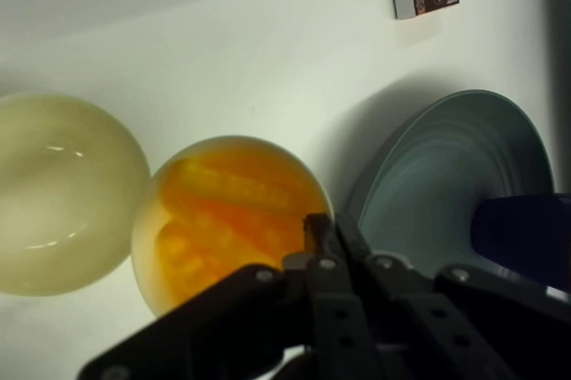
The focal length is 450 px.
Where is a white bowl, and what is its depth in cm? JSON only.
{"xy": [145, 252], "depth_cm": 16.9}
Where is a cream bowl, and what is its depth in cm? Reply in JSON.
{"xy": [35, 194], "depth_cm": 19.7}
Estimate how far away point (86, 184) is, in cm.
20.6
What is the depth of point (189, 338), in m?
0.096
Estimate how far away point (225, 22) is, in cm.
25.4
